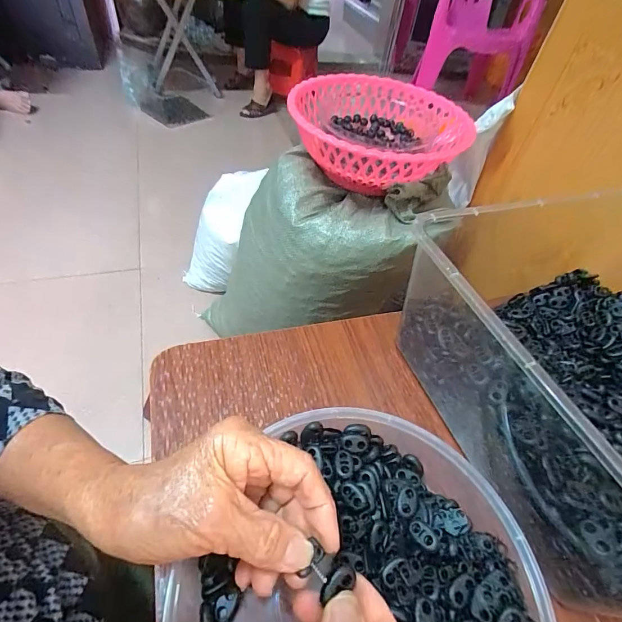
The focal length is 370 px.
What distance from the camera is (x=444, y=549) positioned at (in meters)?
0.242

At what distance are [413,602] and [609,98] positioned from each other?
23.74 inches

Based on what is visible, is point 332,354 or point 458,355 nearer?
point 458,355

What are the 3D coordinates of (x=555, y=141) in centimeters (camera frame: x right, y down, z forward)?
(36.3, -25.2, 54.9)

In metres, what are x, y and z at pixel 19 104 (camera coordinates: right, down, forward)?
(-1.290, -0.914, 1.638)

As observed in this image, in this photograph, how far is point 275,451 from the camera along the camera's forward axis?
0.193m

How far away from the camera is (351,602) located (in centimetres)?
18.0

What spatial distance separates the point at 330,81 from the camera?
0.676 m

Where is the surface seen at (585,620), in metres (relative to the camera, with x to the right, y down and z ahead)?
(0.187, 0.211, 0.252)

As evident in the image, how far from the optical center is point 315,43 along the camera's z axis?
2.331 meters

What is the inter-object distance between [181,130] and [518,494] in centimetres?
195.4

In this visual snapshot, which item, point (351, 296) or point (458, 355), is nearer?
point (458, 355)

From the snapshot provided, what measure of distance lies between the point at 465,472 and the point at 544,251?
41.8 centimetres

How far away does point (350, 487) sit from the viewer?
0.263 meters

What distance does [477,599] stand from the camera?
217 mm

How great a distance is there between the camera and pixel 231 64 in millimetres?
2121

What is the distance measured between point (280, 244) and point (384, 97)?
36.6 cm

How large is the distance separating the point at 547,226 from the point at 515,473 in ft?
1.332

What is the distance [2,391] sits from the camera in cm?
25.9

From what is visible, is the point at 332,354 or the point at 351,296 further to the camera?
the point at 351,296

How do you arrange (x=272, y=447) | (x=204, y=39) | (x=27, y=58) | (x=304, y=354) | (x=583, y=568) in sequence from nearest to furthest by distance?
(x=272, y=447)
(x=583, y=568)
(x=304, y=354)
(x=27, y=58)
(x=204, y=39)

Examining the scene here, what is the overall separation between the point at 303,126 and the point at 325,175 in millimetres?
90

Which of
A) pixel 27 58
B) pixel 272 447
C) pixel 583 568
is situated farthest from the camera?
pixel 27 58
